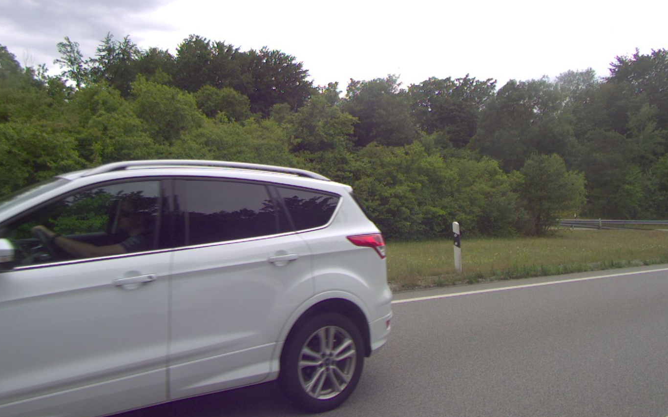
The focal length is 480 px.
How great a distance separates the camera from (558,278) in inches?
383

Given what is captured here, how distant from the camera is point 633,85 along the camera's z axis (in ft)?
228

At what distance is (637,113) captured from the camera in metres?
61.4

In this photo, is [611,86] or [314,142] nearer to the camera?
[314,142]

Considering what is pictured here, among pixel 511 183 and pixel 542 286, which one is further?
pixel 511 183

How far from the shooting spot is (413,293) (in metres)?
3.92

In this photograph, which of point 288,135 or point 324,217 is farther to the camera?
point 288,135

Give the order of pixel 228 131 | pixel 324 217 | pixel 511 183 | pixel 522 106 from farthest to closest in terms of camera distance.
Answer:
pixel 522 106
pixel 511 183
pixel 228 131
pixel 324 217

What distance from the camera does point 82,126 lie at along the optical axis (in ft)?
49.2

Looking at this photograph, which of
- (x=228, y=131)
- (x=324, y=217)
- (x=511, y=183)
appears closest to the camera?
(x=324, y=217)

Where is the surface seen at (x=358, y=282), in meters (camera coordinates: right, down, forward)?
(0.17, 0.52, 3.59)

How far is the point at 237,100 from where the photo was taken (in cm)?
5497

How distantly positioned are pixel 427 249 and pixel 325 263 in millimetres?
1059

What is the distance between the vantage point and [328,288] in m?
3.42

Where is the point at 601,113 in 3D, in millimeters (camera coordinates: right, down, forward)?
(33855, -11686, 64927)

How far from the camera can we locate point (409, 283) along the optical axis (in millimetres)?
3911

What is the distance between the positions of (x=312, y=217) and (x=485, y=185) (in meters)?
24.6

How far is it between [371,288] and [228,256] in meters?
1.19

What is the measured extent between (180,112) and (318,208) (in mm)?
16525

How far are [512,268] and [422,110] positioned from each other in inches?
2607

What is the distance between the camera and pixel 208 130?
60.8ft

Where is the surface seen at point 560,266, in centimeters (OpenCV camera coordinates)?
(488, 120, 1104)

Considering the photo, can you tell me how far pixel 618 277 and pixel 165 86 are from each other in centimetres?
1616
